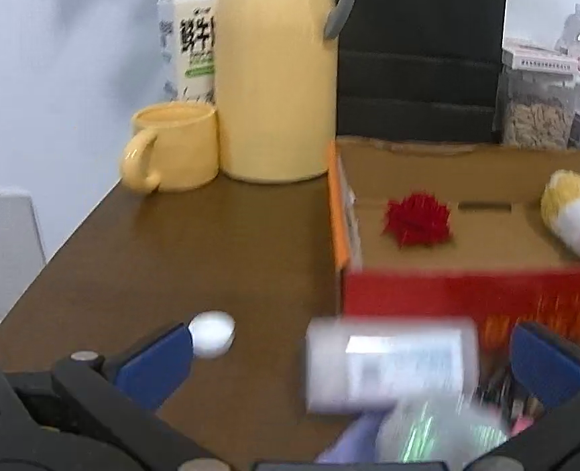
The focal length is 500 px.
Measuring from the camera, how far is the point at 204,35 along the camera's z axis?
22.17 inches

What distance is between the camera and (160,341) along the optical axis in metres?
0.128

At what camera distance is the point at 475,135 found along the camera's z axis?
0.640m

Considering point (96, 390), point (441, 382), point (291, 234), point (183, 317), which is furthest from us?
point (291, 234)

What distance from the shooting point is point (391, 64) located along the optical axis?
0.617m

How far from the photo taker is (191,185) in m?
0.539

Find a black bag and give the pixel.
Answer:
(422, 23)

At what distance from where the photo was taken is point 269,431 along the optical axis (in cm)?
26.1

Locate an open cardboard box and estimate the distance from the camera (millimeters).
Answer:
(542, 291), 268 millimeters

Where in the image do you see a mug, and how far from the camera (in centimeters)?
(171,147), 51.3 centimeters

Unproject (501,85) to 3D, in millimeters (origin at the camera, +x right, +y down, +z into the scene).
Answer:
(291, -208, 630)

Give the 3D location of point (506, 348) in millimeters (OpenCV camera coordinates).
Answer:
(136, 74, 293)

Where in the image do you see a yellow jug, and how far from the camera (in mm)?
(279, 70), 494 mm

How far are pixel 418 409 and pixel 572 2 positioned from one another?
2.397 feet

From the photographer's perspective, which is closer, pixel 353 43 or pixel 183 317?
pixel 183 317

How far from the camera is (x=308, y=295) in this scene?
370 mm

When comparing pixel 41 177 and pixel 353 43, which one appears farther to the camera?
pixel 41 177

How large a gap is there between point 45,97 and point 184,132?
46.7 cm

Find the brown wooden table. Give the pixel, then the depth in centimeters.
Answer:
(235, 238), 44.6 centimeters

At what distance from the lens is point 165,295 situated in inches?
14.66

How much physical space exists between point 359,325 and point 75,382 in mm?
169

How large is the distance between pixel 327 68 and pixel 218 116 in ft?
0.436
